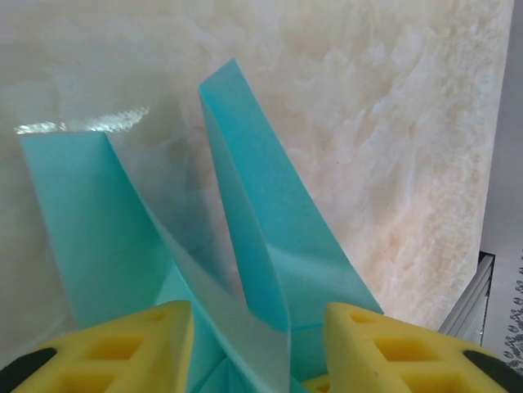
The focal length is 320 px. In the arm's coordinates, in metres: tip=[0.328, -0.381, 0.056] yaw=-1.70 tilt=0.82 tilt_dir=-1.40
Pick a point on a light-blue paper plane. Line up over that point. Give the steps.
Light-blue paper plane: pixel (122, 265)
Spot straight below the gripper: (192, 278)
Error right in the image: about -0.023 m
Error up in the image: about 0.011 m
Image right, in the arm's axes = (cos(yaw), sin(yaw)) = (cos(-1.70), sin(-1.70)) = (-0.129, -0.992)
Image up, in the arm's axes = (-sin(yaw), cos(yaw)) = (0.992, -0.129)
Move = error right * image right + error up * image up = -0.023 * (-0.129, -0.992) + 0.011 * (0.992, -0.129) = (0.014, 0.021) m
Goal = tip + move = (0.328, -0.381) + (0.014, 0.021) = (0.342, -0.360) m
Length of the move = sqrt(0.014^2 + 0.021^2) = 0.025 m
Lined up before the move (within 0.02 m)? 0.025 >= 0.02, so no
